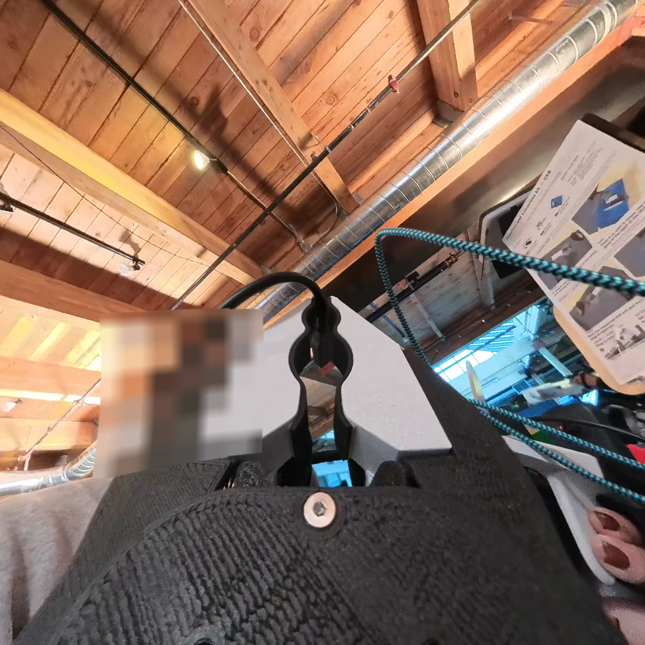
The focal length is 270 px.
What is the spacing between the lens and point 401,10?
6.361 ft

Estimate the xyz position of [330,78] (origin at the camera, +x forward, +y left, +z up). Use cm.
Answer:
(208.6, -5.8, 187.9)

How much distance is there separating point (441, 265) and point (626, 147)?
353.2 cm

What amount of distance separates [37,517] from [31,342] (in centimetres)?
382.1

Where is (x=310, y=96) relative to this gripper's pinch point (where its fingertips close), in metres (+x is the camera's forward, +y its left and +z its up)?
(1.982, 0.091, 1.766)

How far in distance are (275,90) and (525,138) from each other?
88.57 inches

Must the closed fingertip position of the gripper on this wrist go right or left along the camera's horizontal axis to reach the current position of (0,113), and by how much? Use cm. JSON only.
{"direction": "left", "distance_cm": 171.1}

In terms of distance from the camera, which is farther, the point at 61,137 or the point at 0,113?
the point at 61,137

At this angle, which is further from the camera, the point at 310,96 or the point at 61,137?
the point at 310,96

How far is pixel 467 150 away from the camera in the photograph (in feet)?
6.80

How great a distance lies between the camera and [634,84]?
2.10 m

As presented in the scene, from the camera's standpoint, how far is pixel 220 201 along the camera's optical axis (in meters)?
2.47

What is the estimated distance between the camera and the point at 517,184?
2.30 m

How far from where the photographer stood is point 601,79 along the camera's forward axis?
2309mm

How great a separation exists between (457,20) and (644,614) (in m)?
2.60

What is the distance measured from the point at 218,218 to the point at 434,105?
2290 mm

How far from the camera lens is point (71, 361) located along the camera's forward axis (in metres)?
3.22

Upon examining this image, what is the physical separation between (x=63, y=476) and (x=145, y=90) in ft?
15.45

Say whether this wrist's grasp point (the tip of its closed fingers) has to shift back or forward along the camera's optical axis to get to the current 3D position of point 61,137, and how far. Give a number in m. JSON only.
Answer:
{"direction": "forward", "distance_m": 1.563}

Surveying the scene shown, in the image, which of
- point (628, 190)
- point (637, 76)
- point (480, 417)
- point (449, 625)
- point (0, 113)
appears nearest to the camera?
point (449, 625)

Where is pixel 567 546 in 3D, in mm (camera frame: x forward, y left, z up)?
(168, -152, -139)

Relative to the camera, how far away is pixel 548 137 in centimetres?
236.7

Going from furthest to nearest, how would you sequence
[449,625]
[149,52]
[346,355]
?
1. [149,52]
2. [346,355]
3. [449,625]

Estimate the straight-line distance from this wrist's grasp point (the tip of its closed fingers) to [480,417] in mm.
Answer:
100

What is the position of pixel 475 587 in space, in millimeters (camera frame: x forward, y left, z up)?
(41, -23, -40)

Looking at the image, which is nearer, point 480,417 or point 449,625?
point 449,625

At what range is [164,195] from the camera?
227.9 cm
